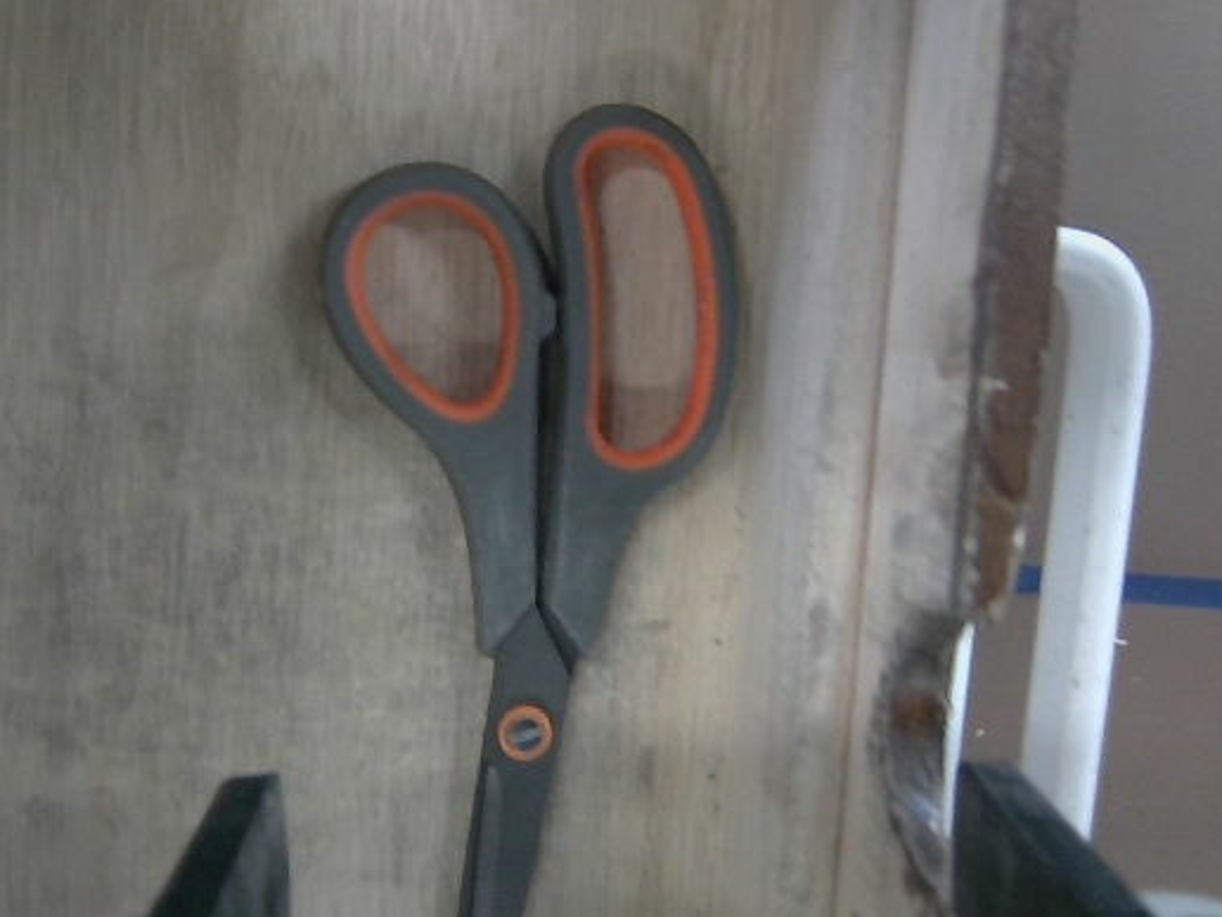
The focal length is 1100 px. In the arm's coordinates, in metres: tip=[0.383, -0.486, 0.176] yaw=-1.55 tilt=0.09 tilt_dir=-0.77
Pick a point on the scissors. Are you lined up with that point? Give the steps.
Scissors: at (550, 484)
Where the gripper would land: (578, 691)
Error right in the image ≈ -0.005 m
Error up in the image ≈ 0.041 m
Image right, in the arm's axes = (cos(yaw), sin(yaw)) = (cos(-1.55), sin(-1.55)) = (0.021, -1.000)
Image up, in the arm's axes = (-sin(yaw), cos(yaw)) = (1.000, 0.021)
Move = error right × image right + error up × image up = -0.005 × (0.021, -1.000) + 0.041 × (1.000, 0.021) = (0.041, 0.006) m
New position = tip + move = (0.383, -0.486) + (0.041, 0.006) = (0.424, -0.480) m
Length of the move = √(0.041² + 0.006²) = 0.041 m
Lined up (within 0.02 m)? 0.041 ≥ 0.02, so no
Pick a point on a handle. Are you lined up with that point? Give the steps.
Handle: at (602, 484)
Where the gripper would land: (578, 691)
Error right in the image ≈ 0.005 m
Error up in the image ≈ 0.041 m
Image right, in the arm's axes = (cos(yaw), sin(yaw)) = (cos(-1.55), sin(-1.55)) = (0.021, -1.000)
Image up, in the arm's axes = (-sin(yaw), cos(yaw)) = (1.000, 0.021)
Move = error right × image right + error up × image up = 0.005 × (0.021, -1.000) + 0.041 × (1.000, 0.021) = (0.041, -0.004) m
New position = tip + move = (0.383, -0.486) + (0.041, -0.004) = (0.424, -0.490) m
Length of the move = √(0.041² + (-0.004)²) = 0.041 m
Lined up (within 0.02 m)? 0.041 ≥ 0.02, so no
